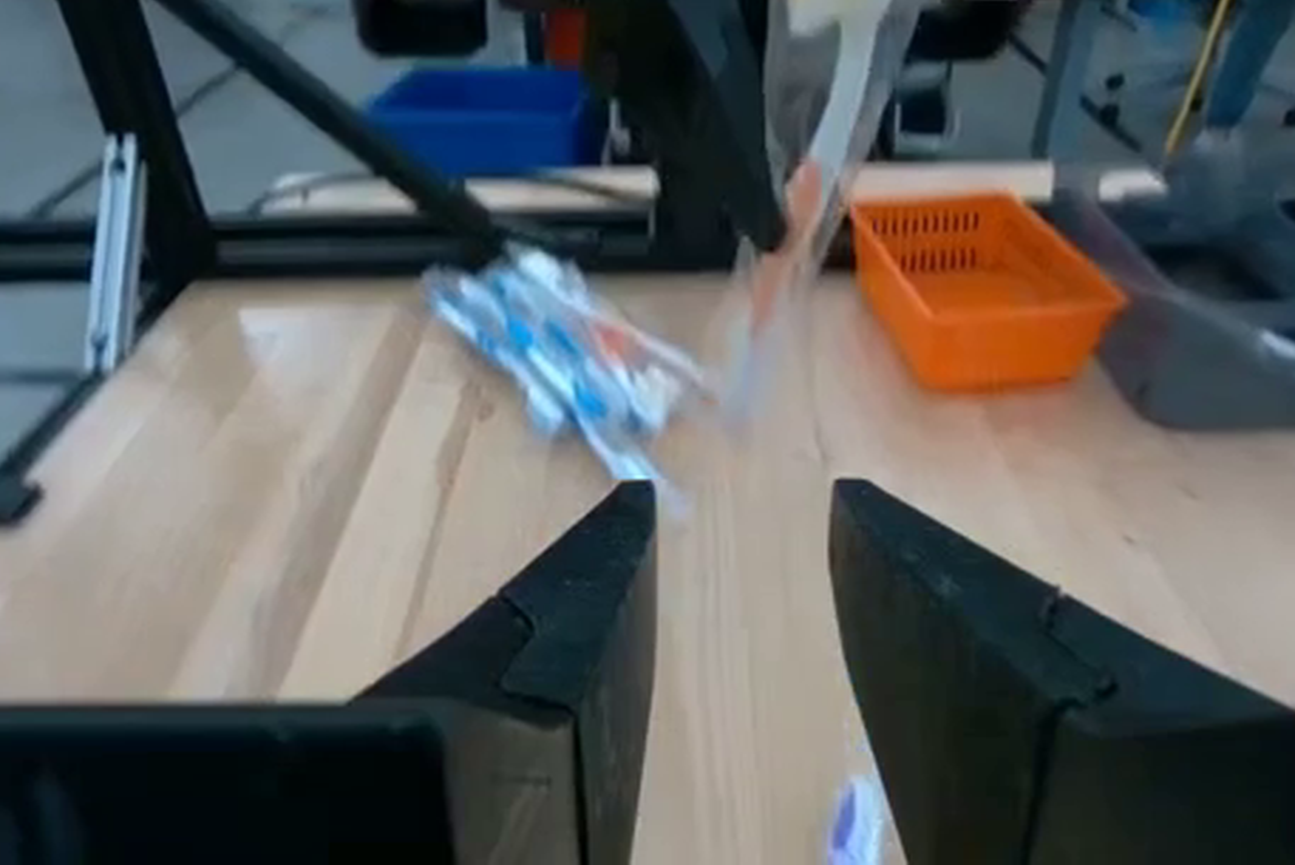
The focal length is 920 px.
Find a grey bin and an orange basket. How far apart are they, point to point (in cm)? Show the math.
Grey bin: at (1259, 341), depth: about 45.0 cm
Orange basket: at (1015, 321), depth: about 48.1 cm
Offset across the image: about 11.0 cm
Depth offset = 48.1 - 45.0 = 3.1 cm
Total distance = sqrt(offset across the image^2 + depth offset^2) = sqrt(11.0^2 + 3.1^2) = 11.4 cm
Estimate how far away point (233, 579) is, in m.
0.410
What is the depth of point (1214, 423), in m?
0.476
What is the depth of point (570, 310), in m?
0.565
